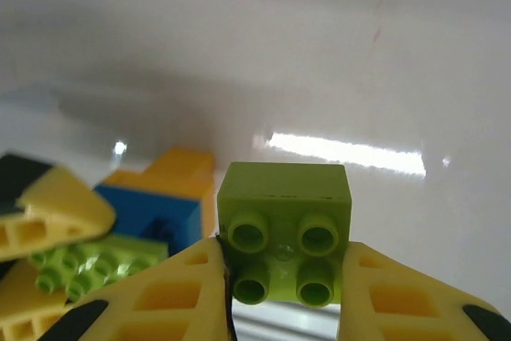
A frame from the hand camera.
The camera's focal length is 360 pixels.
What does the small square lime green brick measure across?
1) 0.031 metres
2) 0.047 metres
1
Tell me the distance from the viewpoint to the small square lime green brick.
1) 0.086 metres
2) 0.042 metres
1
